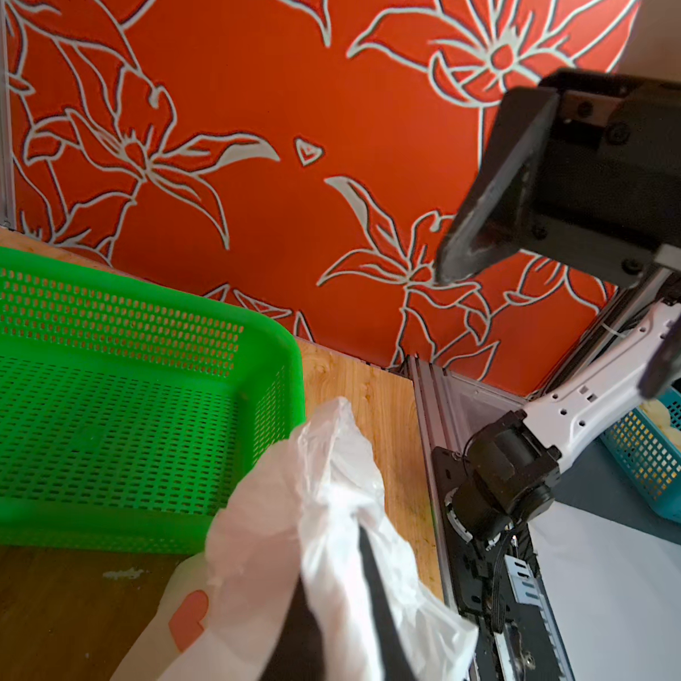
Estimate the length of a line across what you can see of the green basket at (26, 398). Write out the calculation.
Real span ≈ 25.6 cm
Opposite edges: (39, 545), (53, 260)
Apparent span = sqrt((53 - 39)^2 + (545 - 260)^2) = 285 px
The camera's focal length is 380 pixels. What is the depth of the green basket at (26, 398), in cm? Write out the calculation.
Depth = focal length * real span / apparent span = 380 * 25.6 / 285 = 34.1 cm
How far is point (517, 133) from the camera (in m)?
0.14
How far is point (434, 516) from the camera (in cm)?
46.1
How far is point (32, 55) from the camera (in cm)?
51.5
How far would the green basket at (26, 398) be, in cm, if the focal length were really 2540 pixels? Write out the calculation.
Depth = focal length * real span / apparent span = 2540 * 25.6 / 285 = 228.2 cm
